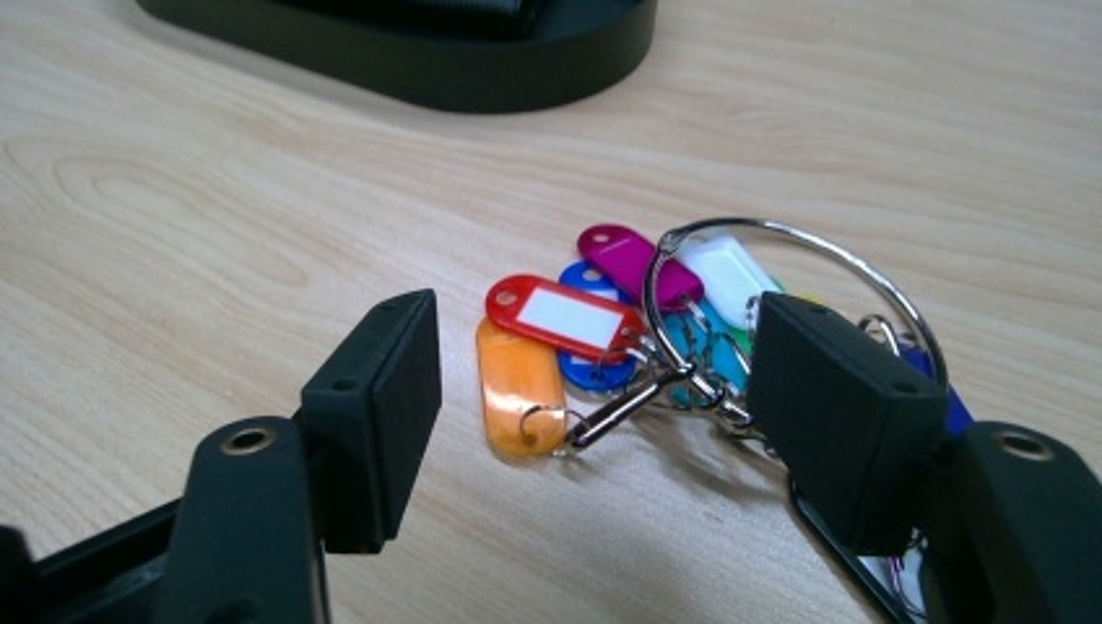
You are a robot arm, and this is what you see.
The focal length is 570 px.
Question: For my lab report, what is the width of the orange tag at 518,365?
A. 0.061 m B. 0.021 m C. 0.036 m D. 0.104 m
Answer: B

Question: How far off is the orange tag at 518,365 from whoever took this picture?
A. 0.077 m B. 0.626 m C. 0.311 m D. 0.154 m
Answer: D

